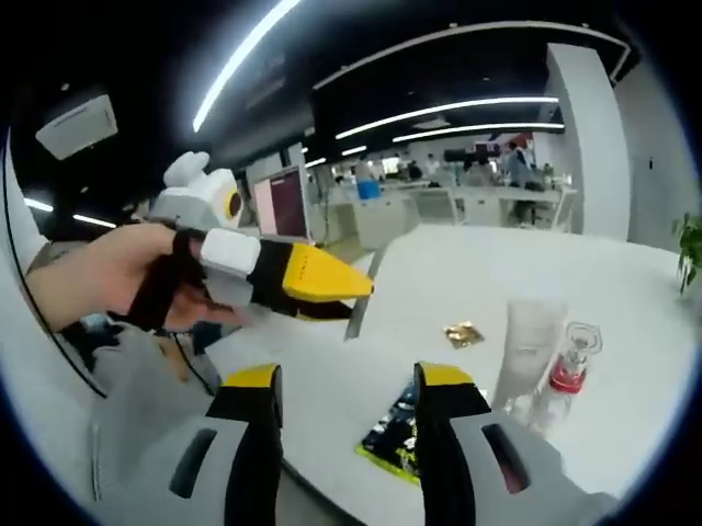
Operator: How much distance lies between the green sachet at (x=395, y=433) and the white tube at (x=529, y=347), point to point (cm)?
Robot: 19.4 centimetres
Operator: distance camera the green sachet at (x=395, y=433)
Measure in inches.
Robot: 9.2 inches
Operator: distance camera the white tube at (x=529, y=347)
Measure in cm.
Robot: 14.3 centimetres
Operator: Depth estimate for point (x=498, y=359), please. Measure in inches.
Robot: 11.8 inches
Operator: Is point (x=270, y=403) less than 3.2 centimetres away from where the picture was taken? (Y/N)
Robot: N
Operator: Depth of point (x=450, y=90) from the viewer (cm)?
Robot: 283.5 centimetres
